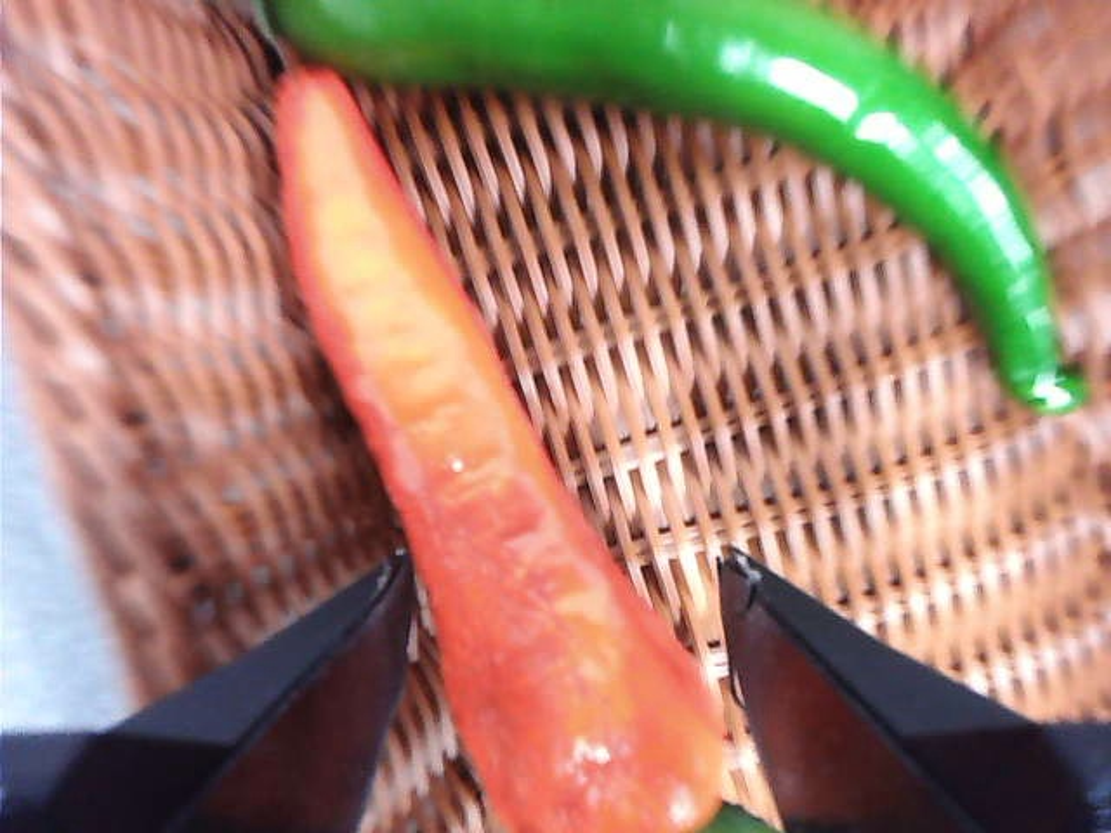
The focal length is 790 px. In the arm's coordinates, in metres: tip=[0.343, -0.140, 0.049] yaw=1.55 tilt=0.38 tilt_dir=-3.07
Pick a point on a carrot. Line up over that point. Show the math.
Carrot: at (467, 521)
Going straight down, the gripper lands at: (568, 576)
Gap right in the picture: about -0.016 m
Gap up in the picture: about 0.011 m
Picture right, in the arm's axes = (cos(yaw), sin(yaw)) = (cos(1.55), sin(1.55)) = (0.021, 1.000)
Picture up, in the arm's axes = (-sin(yaw), cos(yaw)) = (-1.000, 0.021)
Move = gap right * picture right + gap up * picture up = -0.016 * (0.021, 1.000) + 0.011 * (-1.000, 0.021) = (-0.011, -0.016) m
Goal = tip + move = (0.343, -0.140) + (-0.011, -0.016) = (0.332, -0.156) m
Length of the move = sqrt((-0.011)^2 + (-0.016)^2) = 0.019 m
Lined up before the move (within 0.02 m)? 0.019 < 0.02, so yes
